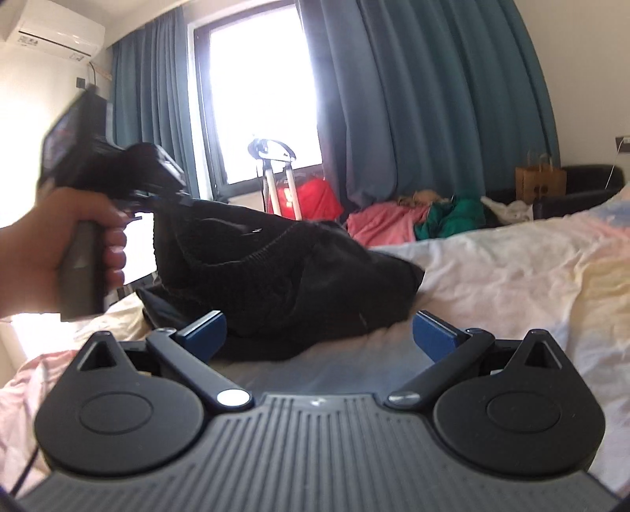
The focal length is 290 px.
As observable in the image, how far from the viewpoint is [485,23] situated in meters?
1.32

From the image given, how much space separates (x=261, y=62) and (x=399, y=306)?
1.95 metres

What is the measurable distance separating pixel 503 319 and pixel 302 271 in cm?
25.9

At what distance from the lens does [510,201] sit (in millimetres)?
1490

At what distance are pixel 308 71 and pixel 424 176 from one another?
943 mm

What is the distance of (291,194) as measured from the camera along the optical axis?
136.3 centimetres

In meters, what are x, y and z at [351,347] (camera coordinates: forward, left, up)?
(0.328, -0.035, -0.119)

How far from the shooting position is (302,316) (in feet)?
1.10

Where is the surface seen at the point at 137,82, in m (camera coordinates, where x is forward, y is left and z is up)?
(1.694, 1.430, 1.262)

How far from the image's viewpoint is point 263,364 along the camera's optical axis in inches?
12.39

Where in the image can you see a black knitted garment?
(284, 272)

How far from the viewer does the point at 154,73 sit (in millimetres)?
1650

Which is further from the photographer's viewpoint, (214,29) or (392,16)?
(214,29)

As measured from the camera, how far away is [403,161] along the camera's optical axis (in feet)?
5.20

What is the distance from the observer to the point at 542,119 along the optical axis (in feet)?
4.66

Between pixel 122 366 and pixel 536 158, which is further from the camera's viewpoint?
pixel 536 158

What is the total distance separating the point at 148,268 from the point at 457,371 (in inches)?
62.10

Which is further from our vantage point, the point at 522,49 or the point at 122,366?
the point at 522,49
